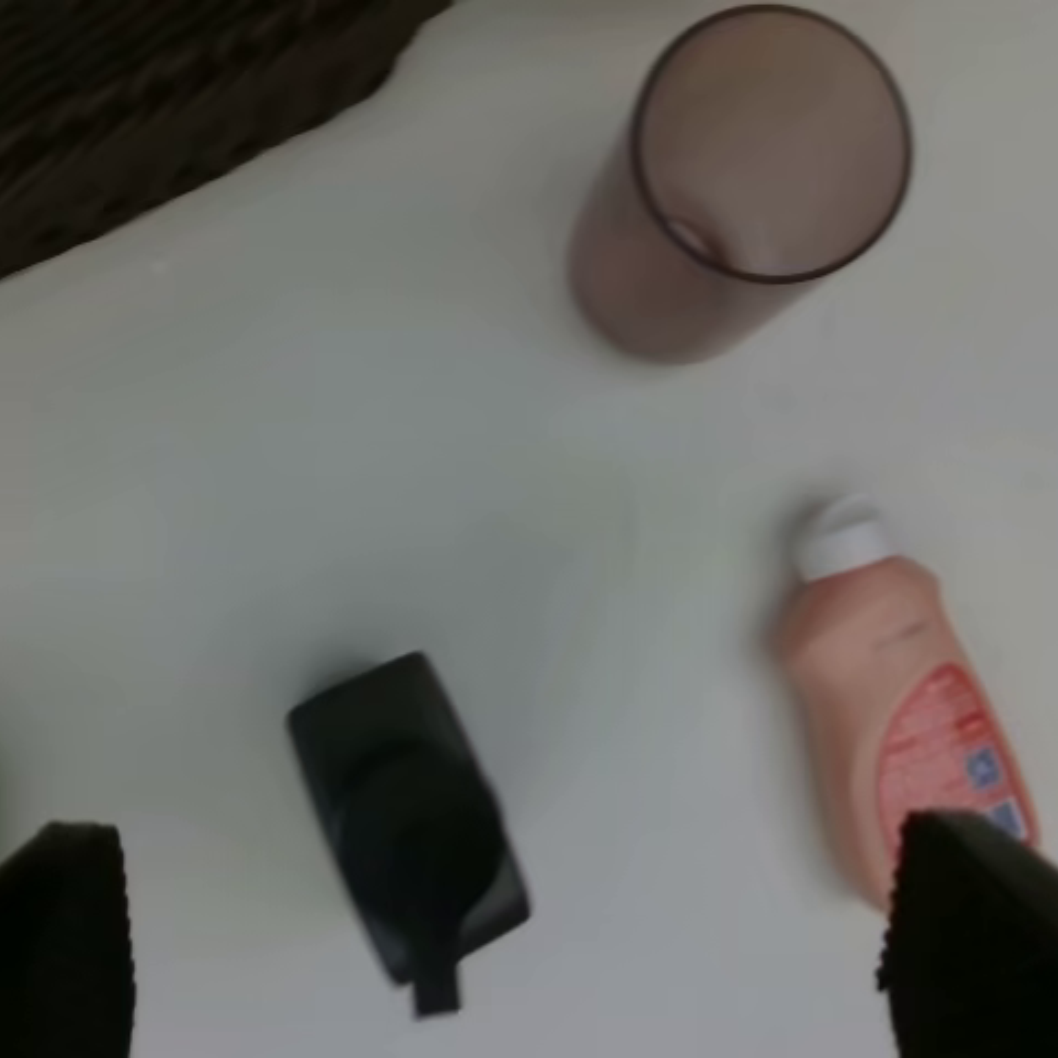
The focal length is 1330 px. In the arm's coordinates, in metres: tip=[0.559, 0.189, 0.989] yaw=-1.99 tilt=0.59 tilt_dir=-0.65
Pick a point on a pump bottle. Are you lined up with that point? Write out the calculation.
Pump bottle: at (408, 827)
Spot straight below the gripper: (388, 818)
Offset right in the image ≈ 0.004 m
Offset up in the image ≈ -0.002 m
Image right, in the arm's axes = (cos(yaw), sin(yaw)) = (cos(-1.99), sin(-1.99)) = (-0.407, -0.913)
Image up, in the arm's axes = (-sin(yaw), cos(yaw)) = (0.913, -0.407)
Move = offset right × image right + offset up × image up = 0.004 × (-0.407, -0.913) + (-0.002) × (0.913, -0.407) = (-0.003, -0.003) m
Goal = tip + move = (0.559, 0.189) + (-0.003, -0.003) = (0.556, 0.186) m
Distance to move = √((-0.003)² + (-0.003)²) = 0.004 m
Lined up (within 0.02 m)? 0.004 < 0.02, so yes
